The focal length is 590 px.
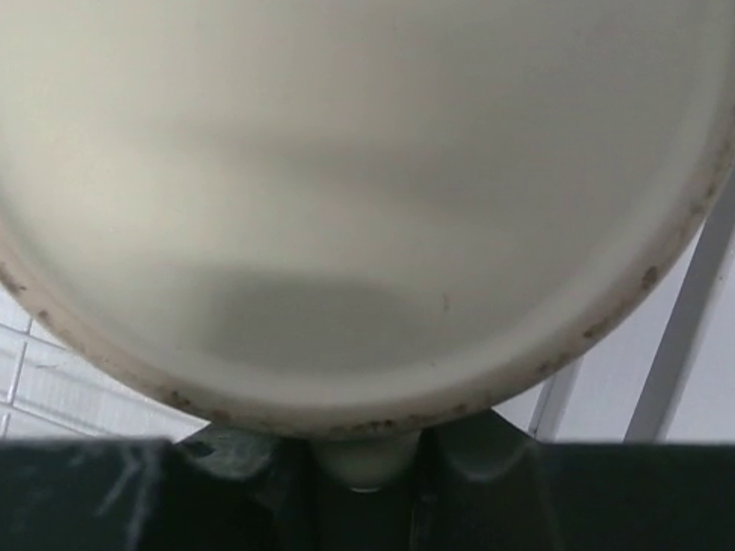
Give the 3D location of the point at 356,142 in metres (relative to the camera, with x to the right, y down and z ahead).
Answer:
(-0.001, -0.016, 0.069)

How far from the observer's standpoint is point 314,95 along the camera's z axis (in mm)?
69

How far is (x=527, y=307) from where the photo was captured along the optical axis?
2.81 inches

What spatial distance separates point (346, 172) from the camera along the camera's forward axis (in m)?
0.07

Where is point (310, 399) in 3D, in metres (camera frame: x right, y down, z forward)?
(-0.007, 0.015, 0.074)

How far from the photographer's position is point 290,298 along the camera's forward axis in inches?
2.87

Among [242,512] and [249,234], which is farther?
[249,234]

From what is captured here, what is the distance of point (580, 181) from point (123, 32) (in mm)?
57

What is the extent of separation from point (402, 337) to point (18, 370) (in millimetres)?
231

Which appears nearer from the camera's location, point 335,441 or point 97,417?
point 335,441

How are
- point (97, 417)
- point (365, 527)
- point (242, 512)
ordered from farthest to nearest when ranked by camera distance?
1. point (97, 417)
2. point (365, 527)
3. point (242, 512)

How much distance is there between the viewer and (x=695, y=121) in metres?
0.07

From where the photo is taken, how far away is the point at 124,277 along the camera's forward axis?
7.3 cm

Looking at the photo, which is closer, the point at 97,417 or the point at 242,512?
the point at 242,512

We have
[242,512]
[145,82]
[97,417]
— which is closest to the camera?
[242,512]

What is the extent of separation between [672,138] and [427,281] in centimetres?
3.3

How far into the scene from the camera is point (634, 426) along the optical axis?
221mm

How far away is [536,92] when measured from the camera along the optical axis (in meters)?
0.07

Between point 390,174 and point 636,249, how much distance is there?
31 millimetres

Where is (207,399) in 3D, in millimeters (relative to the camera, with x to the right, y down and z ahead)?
(-20, 16, 74)

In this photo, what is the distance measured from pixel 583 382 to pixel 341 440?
0.538 ft

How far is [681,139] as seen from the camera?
6.7 centimetres
